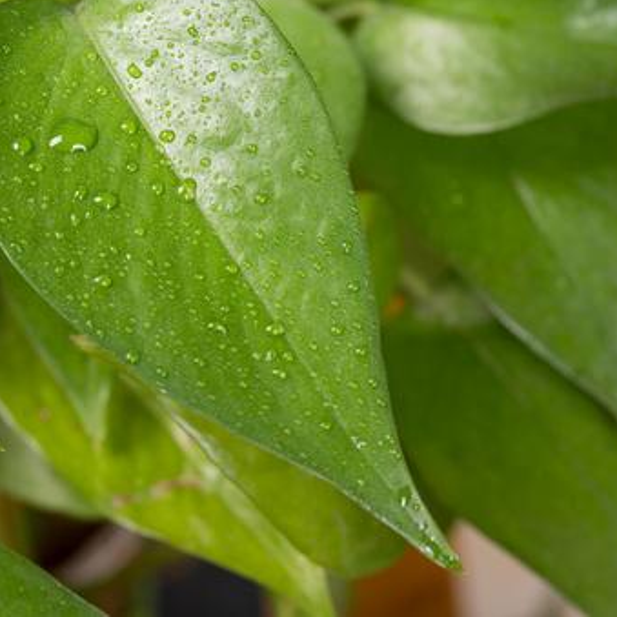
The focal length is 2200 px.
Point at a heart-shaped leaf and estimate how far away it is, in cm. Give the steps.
Position in the image: (188, 210)
Edge pixels: (30, 2), (445, 559)
Apparent size = sqrt((445 - 30)**2 + (559 - 2)**2) = 695 px
True size ~ 9.5 cm
Depth = focal length * true size / apparent size = 2200 * 9.5 / 695 = 30.1 cm
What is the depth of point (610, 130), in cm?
40.5
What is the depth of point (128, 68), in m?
0.317
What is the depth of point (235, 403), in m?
0.294
